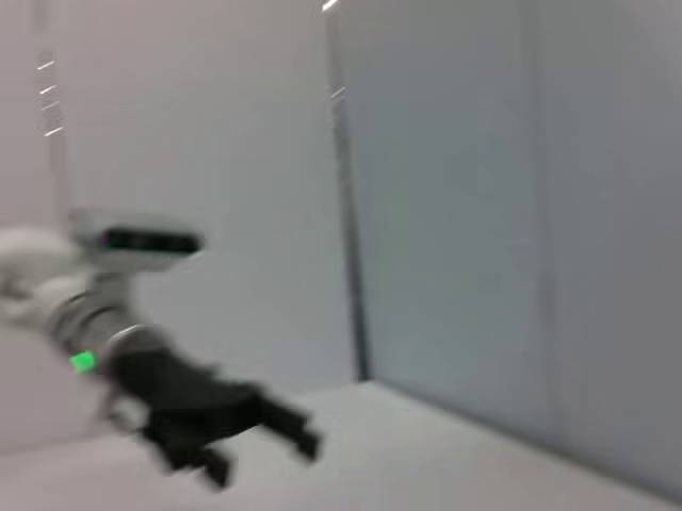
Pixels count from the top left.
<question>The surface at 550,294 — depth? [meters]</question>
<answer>It's roughly 0.682 m from the lens.</answer>
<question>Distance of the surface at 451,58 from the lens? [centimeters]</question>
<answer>Estimated at 76.2 cm.</answer>
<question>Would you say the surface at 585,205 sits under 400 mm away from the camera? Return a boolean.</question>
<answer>false</answer>
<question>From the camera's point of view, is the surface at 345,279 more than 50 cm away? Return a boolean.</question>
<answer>true</answer>
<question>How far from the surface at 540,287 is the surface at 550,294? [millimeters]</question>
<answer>The distance is about 13 mm.</answer>
